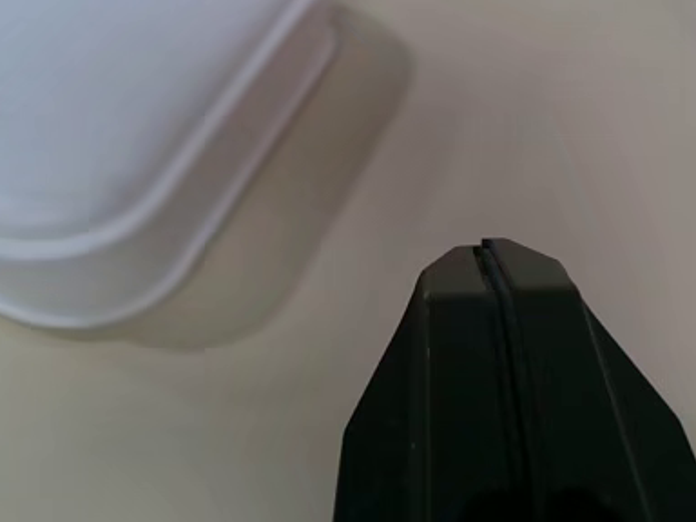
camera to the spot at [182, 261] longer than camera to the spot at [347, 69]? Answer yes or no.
No.
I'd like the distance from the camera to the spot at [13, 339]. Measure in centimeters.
About 10.9 cm.
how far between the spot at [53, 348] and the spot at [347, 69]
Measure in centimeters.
About 7.3 cm.
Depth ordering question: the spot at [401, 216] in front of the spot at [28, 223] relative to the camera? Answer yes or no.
No.
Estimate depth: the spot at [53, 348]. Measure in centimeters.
About 10.8 cm.
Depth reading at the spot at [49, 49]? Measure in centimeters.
About 10.2 cm.
